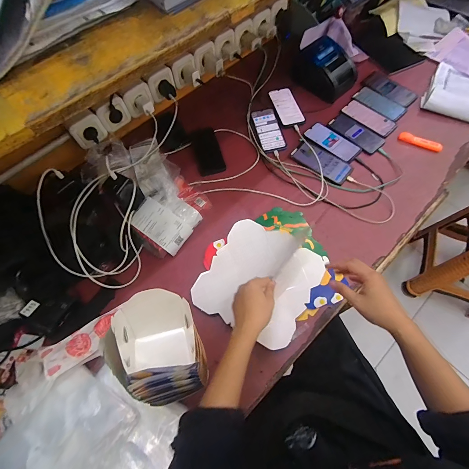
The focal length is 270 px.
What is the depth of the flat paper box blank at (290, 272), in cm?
62.4
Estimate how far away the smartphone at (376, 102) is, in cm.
86.5
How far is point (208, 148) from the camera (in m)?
0.782
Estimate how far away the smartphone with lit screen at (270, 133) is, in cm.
82.1
